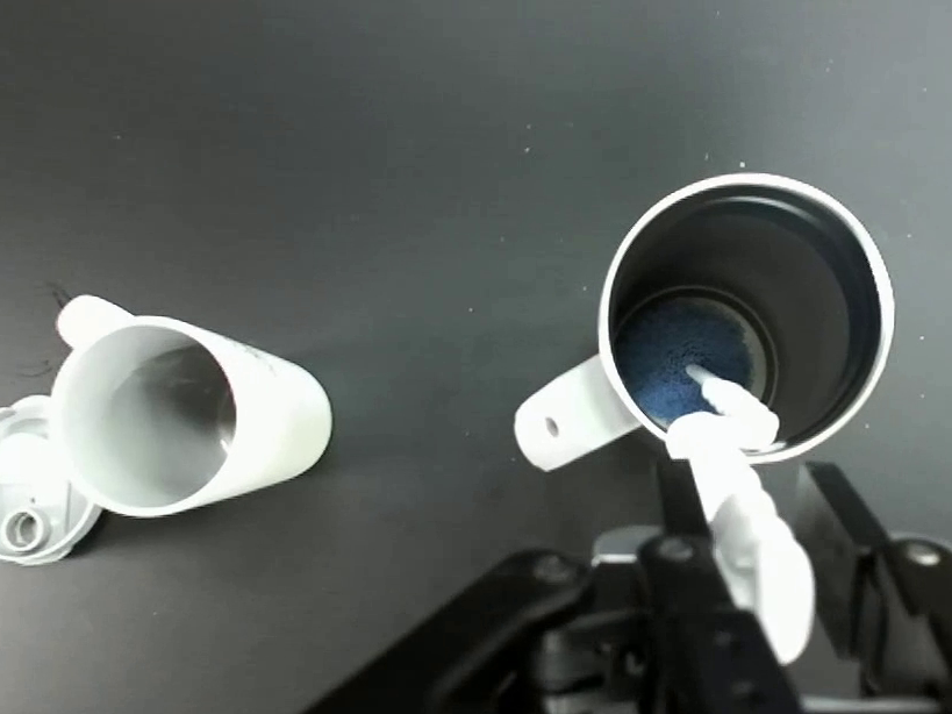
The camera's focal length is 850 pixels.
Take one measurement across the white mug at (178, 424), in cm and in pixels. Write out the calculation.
Physical span ≈ 13.0 cm
Edges: (52, 389), (313, 463)
Apparent span = √((313 - 52)² + (463 - 389)²) = 271 px
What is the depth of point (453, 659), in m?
0.101
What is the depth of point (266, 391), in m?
0.391
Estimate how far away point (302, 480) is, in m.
0.488
